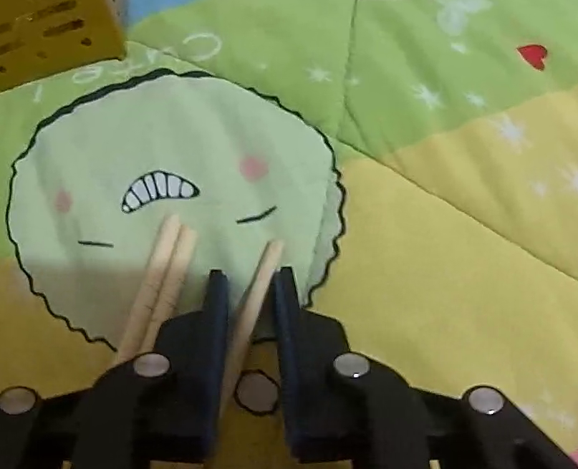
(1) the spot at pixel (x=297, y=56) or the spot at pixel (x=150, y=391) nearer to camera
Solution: the spot at pixel (x=150, y=391)
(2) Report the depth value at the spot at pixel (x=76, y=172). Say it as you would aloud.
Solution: six inches
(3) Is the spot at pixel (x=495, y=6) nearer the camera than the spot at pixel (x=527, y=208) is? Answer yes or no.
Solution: no
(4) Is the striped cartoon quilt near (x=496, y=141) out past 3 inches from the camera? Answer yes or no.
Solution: yes
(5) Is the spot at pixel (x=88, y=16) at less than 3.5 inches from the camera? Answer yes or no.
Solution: no
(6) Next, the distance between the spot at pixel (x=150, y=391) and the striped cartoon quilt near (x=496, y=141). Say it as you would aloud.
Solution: five inches
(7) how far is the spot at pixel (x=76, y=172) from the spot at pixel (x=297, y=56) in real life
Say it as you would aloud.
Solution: four inches
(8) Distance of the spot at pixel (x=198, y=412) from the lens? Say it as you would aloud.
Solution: three inches
